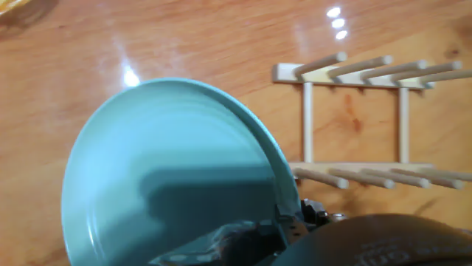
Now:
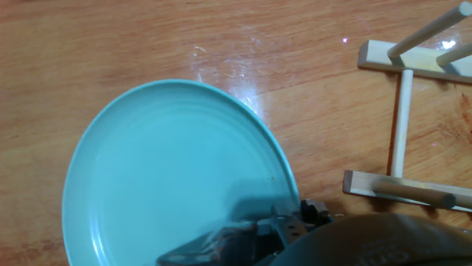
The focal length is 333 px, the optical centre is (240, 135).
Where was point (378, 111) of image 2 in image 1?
[290, 114]
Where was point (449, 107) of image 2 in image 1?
[338, 105]
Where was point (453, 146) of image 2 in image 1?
[343, 133]
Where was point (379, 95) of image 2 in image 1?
[290, 102]
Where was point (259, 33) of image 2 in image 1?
[194, 61]
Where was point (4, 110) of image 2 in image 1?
out of view
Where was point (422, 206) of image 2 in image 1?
[326, 179]
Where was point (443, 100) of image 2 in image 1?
[334, 101]
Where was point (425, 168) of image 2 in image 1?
[325, 151]
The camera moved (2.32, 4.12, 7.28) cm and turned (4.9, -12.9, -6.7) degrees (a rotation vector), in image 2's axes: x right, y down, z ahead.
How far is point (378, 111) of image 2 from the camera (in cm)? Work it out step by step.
Match in image 1: (290, 114)
Lens distortion: small
Without the rotation = (290, 114) rotated by (-4.9, 12.9, 6.7) degrees = (371, 153)
Shift in y = 153 - 111 = 42 px
Pixels from centre = 153 - 135 = 18 px
Depth = (focal length * move down - pixels from centre * move ahead) / shift = (333 * 4.12 - 18 * 7.28) / 42 = (1371.96 - 131.04) / 42 = 1240.92 / 42 = 29.5 cm
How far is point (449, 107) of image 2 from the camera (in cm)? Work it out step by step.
Match in image 1: (338, 105)
Lens distortion: small
Without the rotation = (338, 105) rotated by (-4.9, 12.9, 6.7) degrees = (428, 149)
Shift in y = 149 - 107 = 42 px
Pixels from centre = 149 - 135 = 14 px
Depth = (focal length * move down - pixels from centre * move ahead) / shift = (333 * 4.12 - 14 * 7.28) / 42 = (1371.96 - 101.92) / 42 = 1270.04 / 42 = 30.2 cm
